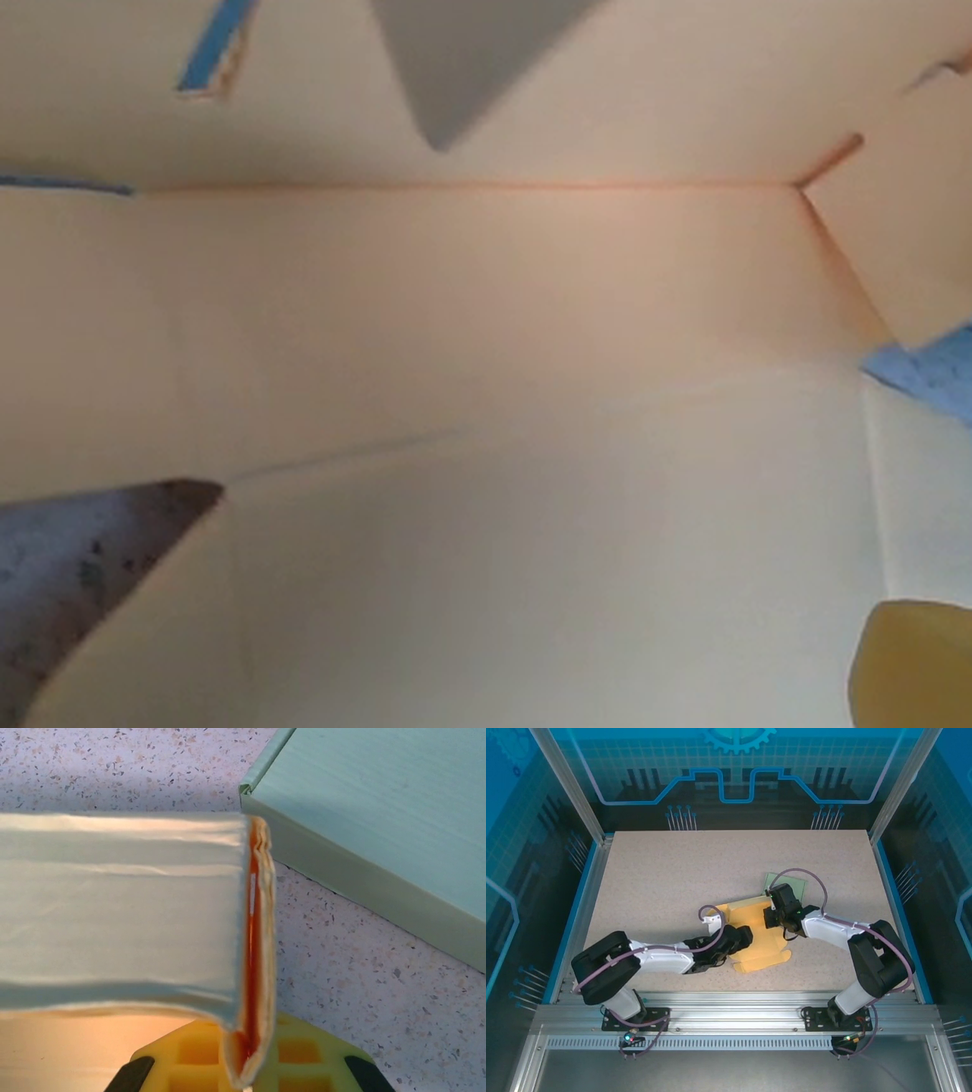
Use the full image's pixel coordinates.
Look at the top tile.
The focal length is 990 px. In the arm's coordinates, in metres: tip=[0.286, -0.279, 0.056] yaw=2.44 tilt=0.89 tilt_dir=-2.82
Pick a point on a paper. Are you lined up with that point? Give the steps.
Paper: at (503, 440)
Going straight down, the gripper lands at: (185, 616)
Error right in the image ≈ 0.053 m
Error up in the image ≈ 0.025 m
Image right, in the arm's axes = (cos(yaw), sin(yaw)) = (cos(2.44), sin(2.44)) = (-0.764, 0.645)
Image up, in the arm's axes = (-sin(yaw), cos(yaw)) = (-0.645, -0.764)
Move = error right · image right + error up · image up = 0.053 · (-0.764, 0.645) + 0.025 · (-0.645, -0.764) = (-0.057, 0.015) m
Goal = tip + move = (0.286, -0.279) + (-0.057, 0.015) = (0.229, -0.264) m
Length of the move = √((-0.057)² + 0.015²) = 0.059 m
Lined up (within 0.02 m)? 0.059 ≥ 0.02, so no
